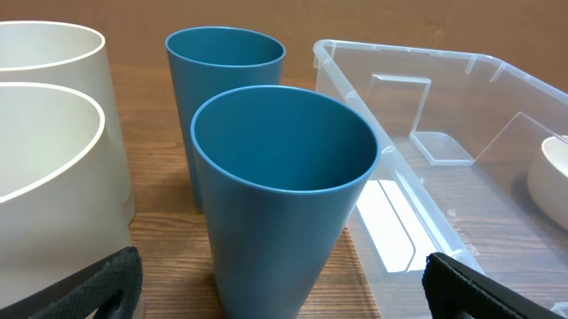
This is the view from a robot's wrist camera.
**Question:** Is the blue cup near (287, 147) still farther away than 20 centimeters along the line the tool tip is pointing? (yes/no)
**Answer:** No.

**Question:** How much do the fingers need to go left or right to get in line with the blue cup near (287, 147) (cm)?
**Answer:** 0.2 centimeters to the right.

